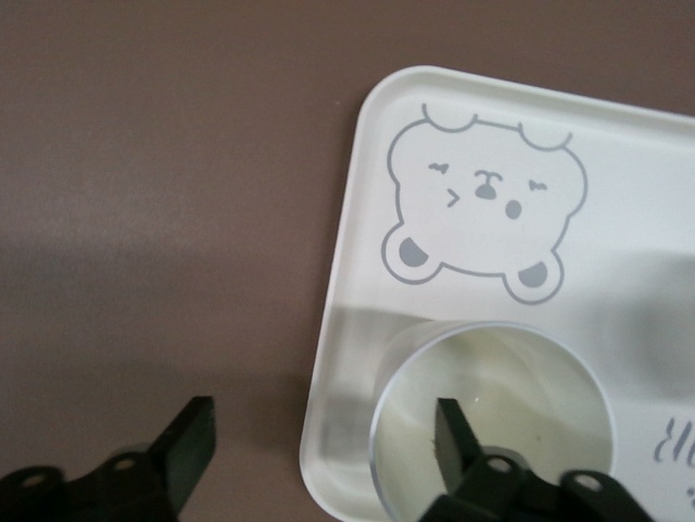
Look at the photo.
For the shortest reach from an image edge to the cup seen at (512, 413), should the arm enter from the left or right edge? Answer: right
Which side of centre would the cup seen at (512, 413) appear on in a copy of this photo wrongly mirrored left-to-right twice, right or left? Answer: right
